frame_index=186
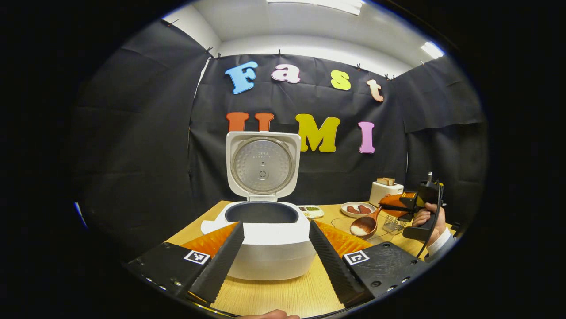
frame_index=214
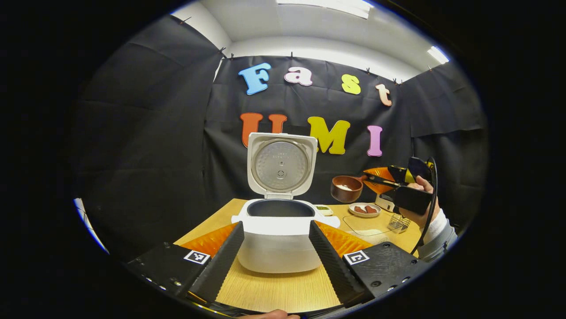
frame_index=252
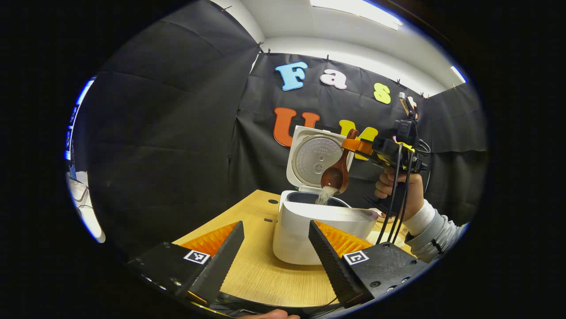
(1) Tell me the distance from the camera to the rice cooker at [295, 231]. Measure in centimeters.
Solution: 21.0 cm, roughly.
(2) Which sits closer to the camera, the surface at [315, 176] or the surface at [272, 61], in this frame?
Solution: The surface at [315, 176], it seems.
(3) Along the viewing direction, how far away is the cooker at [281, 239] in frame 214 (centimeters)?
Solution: 19.2 cm, roughly.
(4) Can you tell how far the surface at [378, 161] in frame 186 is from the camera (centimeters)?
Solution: 93.5 cm.
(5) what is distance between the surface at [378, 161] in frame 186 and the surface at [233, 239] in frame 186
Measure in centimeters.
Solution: Somewhere around 116.4 cm.
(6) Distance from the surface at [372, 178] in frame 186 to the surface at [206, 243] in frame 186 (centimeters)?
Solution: Straight line: 115.6 cm.
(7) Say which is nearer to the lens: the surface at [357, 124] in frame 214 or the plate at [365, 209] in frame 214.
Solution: I'd say the plate at [365, 209] in frame 214.
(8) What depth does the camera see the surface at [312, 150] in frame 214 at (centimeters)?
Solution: The surface at [312, 150] in frame 214 sits about 44.8 cm away.
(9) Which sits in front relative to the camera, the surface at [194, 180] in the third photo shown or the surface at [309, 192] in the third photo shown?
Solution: The surface at [309, 192] in the third photo shown, by the look of it.
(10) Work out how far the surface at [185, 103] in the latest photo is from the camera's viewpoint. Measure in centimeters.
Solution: Around 52.5 cm.
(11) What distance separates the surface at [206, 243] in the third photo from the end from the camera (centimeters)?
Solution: 8.4 cm, roughly.
